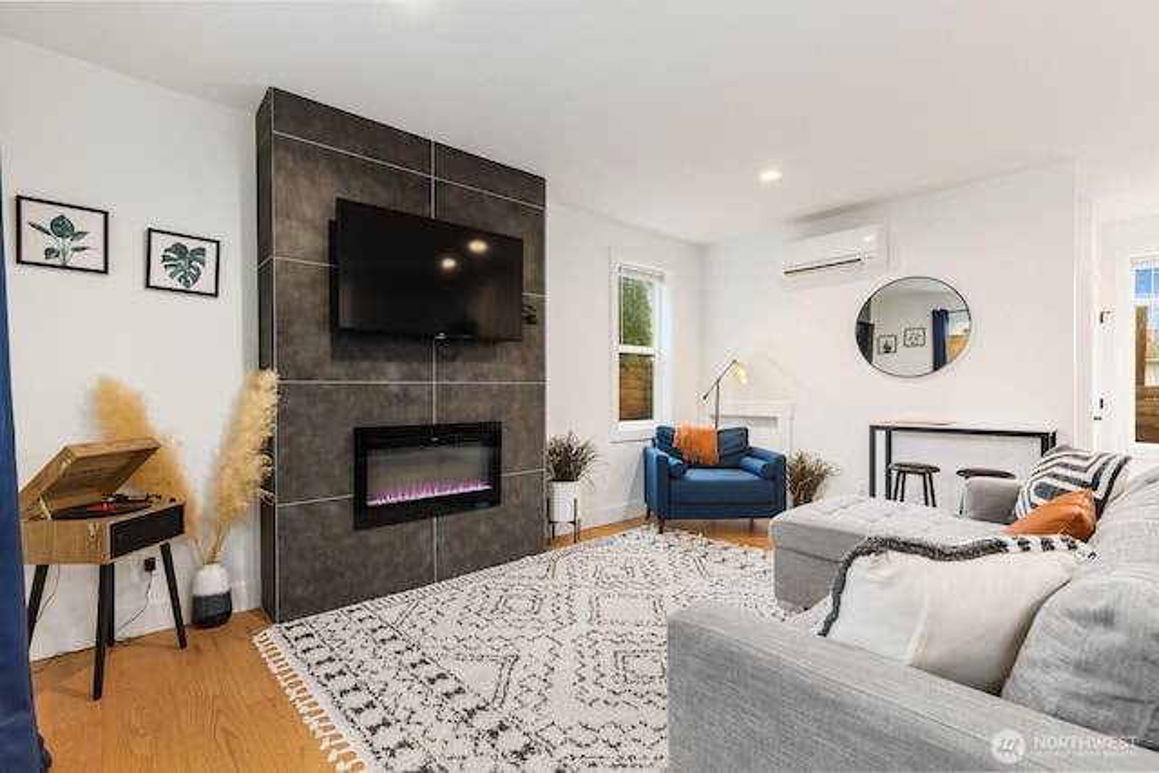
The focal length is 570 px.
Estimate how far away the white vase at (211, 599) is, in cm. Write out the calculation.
Edges: (212, 563), (212, 628)
Physical span: about 30.3 cm
Span in the image = 628 - 563 = 65 px
Depth = focal length * physical span / span in the image = 570 * 30.3 / 65 = 265.7 cm
